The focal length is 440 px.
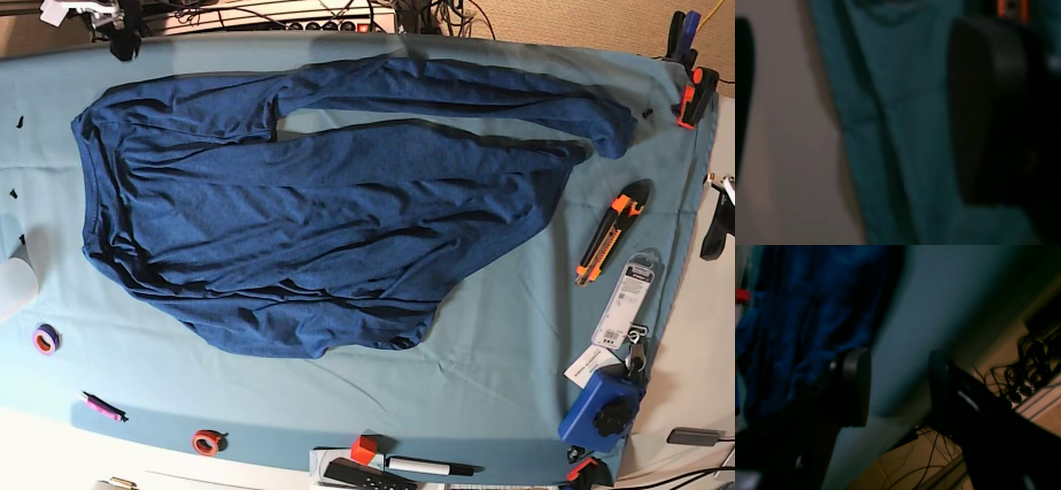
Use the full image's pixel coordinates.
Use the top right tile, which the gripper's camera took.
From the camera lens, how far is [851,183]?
321mm

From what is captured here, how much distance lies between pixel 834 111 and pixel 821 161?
38 mm

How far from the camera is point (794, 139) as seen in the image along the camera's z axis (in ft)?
1.085

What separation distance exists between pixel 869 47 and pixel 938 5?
0.188ft

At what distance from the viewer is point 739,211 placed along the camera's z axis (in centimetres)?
34.2

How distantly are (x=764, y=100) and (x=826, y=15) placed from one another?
0.265 ft

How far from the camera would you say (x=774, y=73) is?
1.097 ft

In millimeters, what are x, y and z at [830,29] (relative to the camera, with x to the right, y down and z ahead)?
(-51, -70, 324)

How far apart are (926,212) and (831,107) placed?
0.099 m

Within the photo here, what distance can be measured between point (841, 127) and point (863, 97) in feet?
0.088

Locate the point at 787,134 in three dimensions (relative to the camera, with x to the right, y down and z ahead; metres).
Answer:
(-0.084, 0.009, 0.332)

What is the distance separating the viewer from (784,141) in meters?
0.333

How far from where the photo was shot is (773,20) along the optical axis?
13.18 inches

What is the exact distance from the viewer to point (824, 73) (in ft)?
1.068

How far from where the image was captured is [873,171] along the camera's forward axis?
317 mm

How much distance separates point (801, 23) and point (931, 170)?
145 millimetres

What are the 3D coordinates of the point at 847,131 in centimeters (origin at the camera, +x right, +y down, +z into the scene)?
(-3.7, 0.6, 32.1)

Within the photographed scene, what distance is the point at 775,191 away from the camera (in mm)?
334
